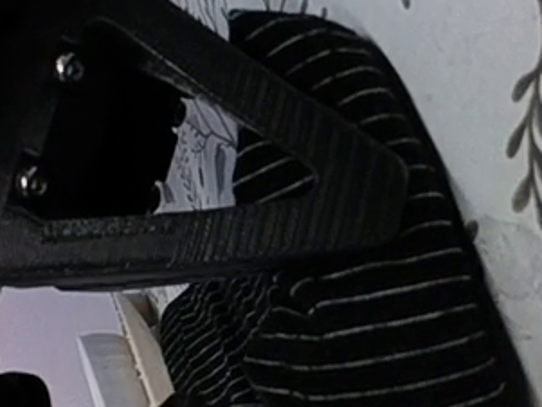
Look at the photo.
Along the camera's viewing axis, point 425,299 is 10.3 centimeters out.
The estimated distance from point 508,265 to point 474,350 is 1.6 centimeters.
Seen from the camera, point 317,325 lies at a depth of 10.7 centimeters.
The distance from the camera to point 69,96 is 10.8 centimeters.
Judging by eye, point 402,271 is 10.4 centimeters from the camera.
Measured from the camera, point 508,265 is 9.9 centimeters away.
The real-world distance between point 425,299 and point 499,89 is approximately 3.8 centimeters.
